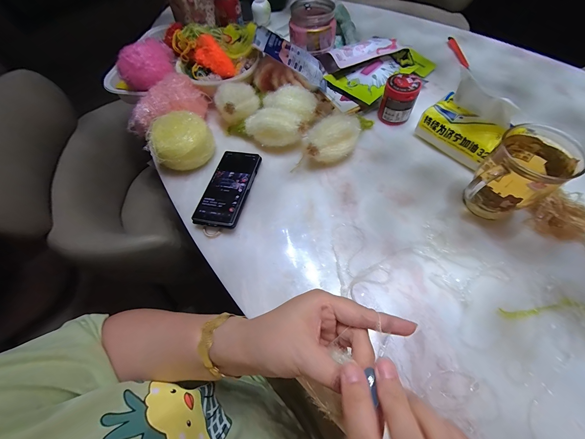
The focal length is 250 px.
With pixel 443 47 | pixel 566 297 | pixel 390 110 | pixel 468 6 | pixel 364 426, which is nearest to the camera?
pixel 364 426

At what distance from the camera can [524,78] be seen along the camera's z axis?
0.565 meters

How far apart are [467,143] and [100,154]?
0.904m

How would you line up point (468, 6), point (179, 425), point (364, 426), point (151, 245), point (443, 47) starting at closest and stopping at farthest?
point (364, 426) < point (179, 425) < point (151, 245) < point (443, 47) < point (468, 6)

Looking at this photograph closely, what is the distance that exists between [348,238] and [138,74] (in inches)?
22.33

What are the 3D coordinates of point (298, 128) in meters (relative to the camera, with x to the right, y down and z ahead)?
(0.011, -0.167, 0.461)

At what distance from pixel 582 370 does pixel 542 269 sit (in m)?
0.122

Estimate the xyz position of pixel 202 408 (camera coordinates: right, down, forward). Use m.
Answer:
(-0.102, 0.215, 0.283)

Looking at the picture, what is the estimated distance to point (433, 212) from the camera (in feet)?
1.335

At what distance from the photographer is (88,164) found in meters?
0.712

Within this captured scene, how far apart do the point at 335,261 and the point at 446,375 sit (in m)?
0.192

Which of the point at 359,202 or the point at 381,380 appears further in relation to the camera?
the point at 359,202

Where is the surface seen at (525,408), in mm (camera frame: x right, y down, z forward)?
(265, 215, 282)

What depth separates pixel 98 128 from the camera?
0.870 metres

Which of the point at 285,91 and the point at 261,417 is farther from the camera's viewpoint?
the point at 285,91

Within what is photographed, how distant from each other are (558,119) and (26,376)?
88.1cm

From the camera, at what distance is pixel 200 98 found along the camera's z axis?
518 mm

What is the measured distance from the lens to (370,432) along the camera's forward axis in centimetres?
14.2

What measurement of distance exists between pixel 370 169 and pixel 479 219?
0.633 ft

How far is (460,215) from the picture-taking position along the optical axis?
0.405 meters

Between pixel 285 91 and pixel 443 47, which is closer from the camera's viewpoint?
pixel 285 91

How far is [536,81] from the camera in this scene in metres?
0.555

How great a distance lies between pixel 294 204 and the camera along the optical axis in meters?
0.437
